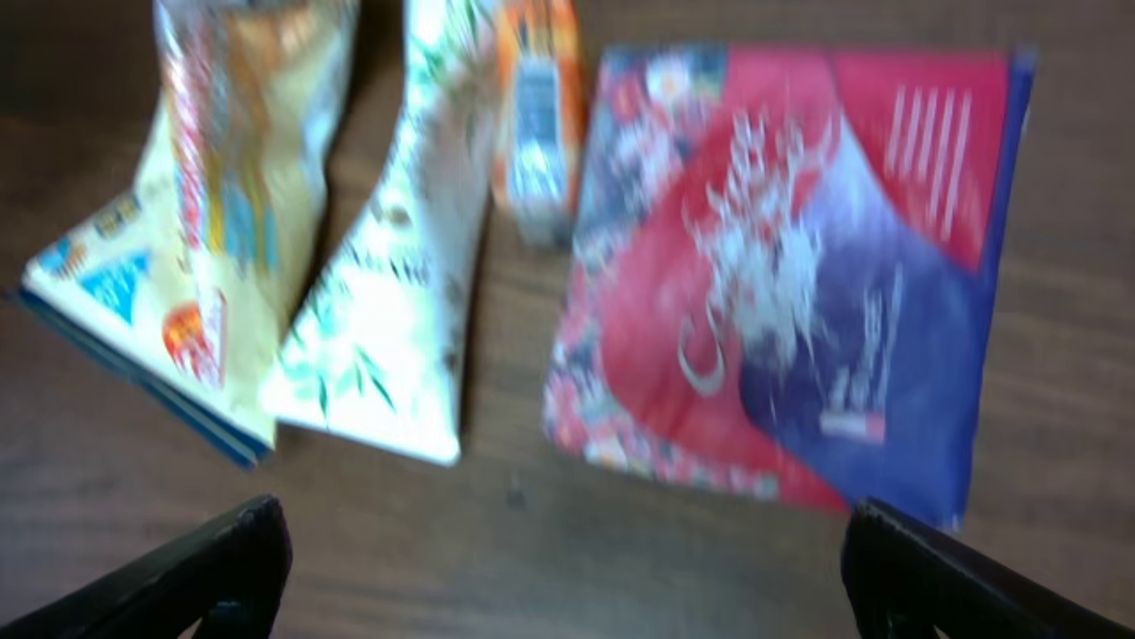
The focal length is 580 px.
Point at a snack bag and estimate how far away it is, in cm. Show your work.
Position in the image: (774, 336)
Endpoints: (748, 494), (817, 52)
Span in pixels = √((817 - 748)² + (494 - 52)²) = 447 px
Physical span ≈ 12.7 cm
Distance = focal length · physical span / span in pixels = 580 · 12.7 / 447 = 16.5 cm
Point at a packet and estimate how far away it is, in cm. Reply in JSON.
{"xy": [364, 382], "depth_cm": 21.0}
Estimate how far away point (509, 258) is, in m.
0.23
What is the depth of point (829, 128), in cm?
15.6
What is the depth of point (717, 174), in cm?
16.2
